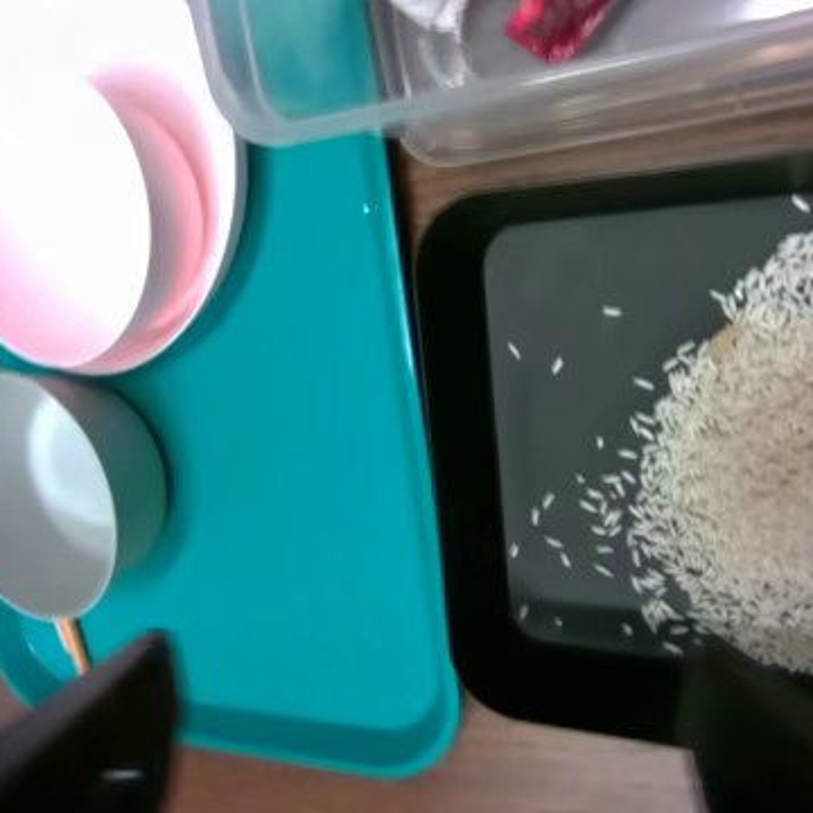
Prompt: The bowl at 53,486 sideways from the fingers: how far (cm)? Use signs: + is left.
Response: 20.2

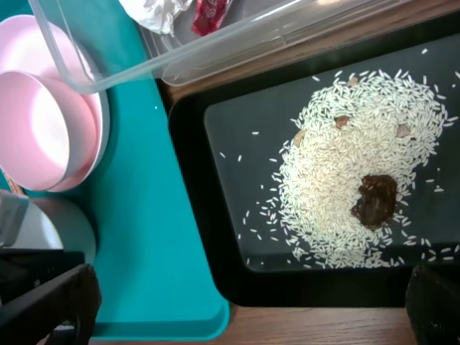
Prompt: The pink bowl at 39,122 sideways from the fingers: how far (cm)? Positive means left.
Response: 24.9

